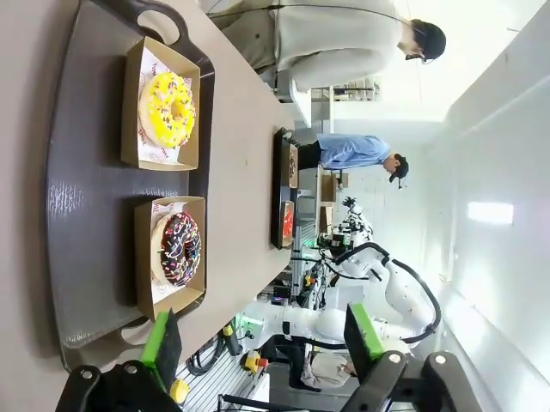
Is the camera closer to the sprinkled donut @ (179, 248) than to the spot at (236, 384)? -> yep
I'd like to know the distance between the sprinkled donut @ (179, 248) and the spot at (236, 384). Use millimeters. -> about 975 millimeters
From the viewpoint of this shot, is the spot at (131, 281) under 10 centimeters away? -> nope
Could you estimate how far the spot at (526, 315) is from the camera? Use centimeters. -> about 185.9 centimeters
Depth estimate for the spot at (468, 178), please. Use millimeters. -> about 3352 millimeters
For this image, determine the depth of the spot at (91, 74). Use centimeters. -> about 26.0 centimeters
